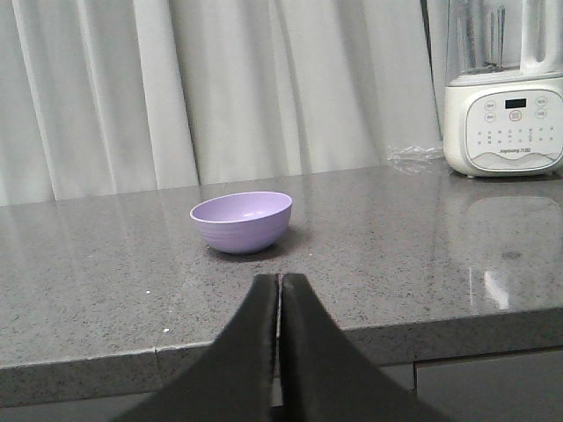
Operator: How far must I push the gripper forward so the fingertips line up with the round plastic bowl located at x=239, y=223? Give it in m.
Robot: Approx. 0.361 m.
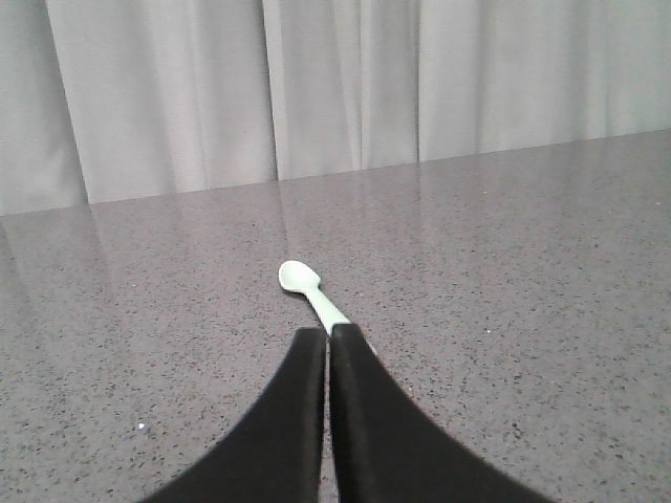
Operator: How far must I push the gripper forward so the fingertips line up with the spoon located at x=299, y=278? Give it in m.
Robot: Approx. 0.289 m.
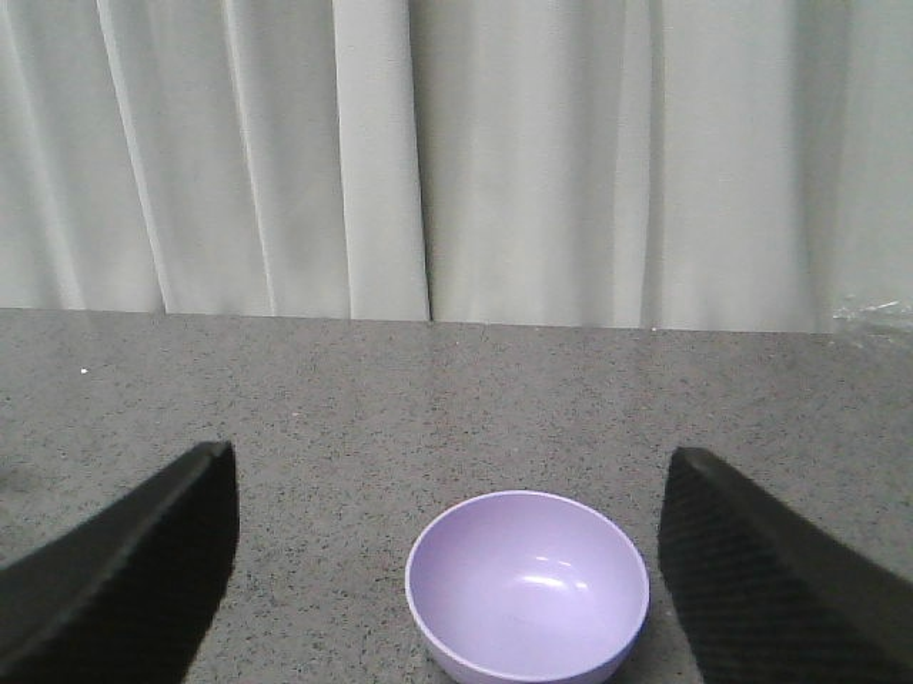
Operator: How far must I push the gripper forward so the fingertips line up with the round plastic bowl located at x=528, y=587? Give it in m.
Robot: Approx. 0.245 m.
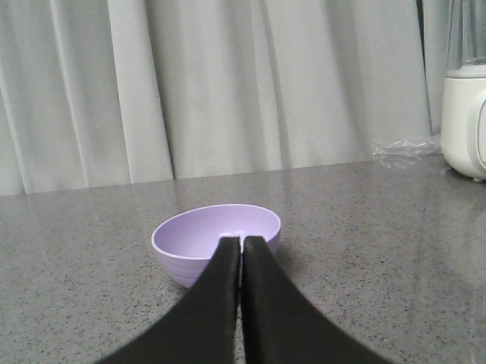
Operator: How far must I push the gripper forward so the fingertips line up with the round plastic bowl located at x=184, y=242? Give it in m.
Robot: Approx. 0.270 m.
